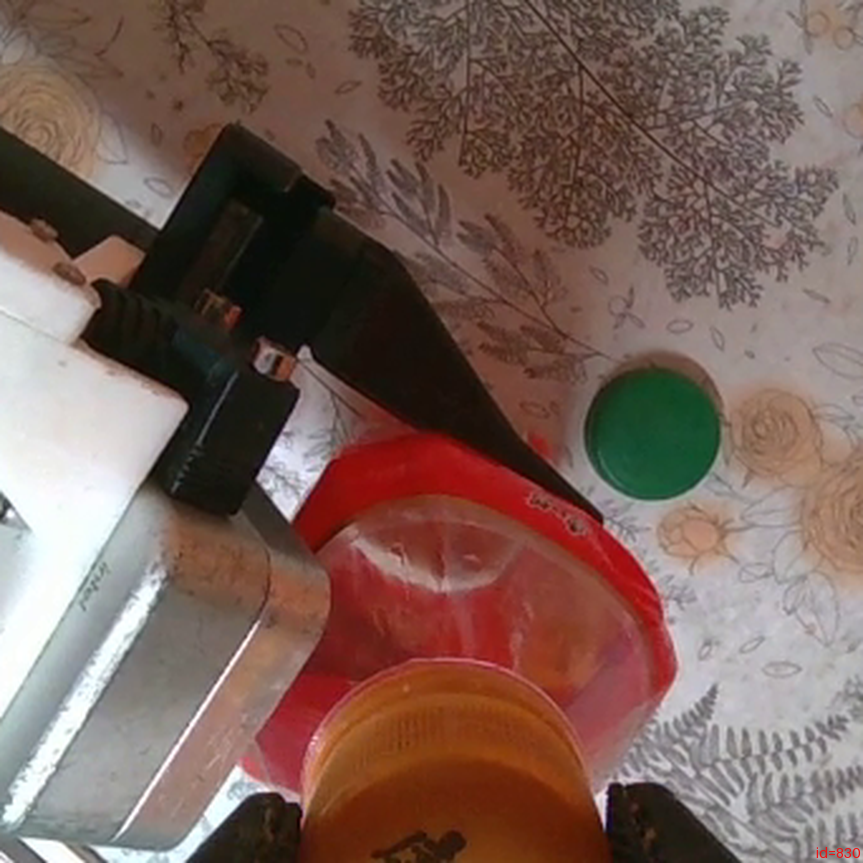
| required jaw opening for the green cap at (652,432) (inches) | 1.7 |
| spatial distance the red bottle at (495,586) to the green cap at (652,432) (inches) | 7.0 |
